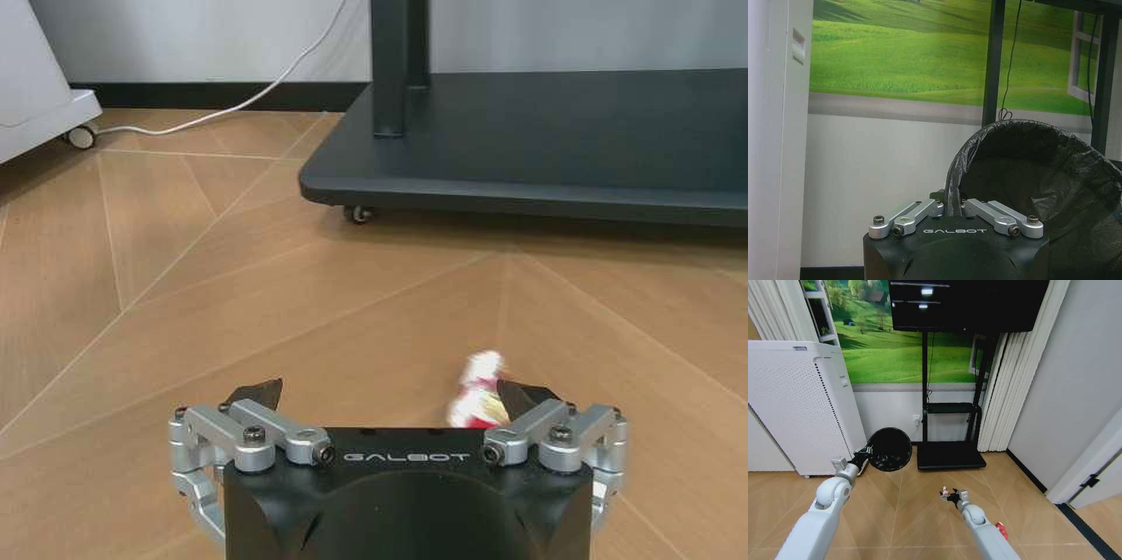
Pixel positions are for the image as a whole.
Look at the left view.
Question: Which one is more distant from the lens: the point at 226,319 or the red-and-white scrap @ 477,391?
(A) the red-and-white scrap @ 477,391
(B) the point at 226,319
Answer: (B)

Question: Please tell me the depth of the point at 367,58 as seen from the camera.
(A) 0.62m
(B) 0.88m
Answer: (B)

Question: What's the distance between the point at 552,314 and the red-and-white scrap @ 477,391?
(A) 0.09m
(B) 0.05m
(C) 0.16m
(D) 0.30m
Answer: (C)

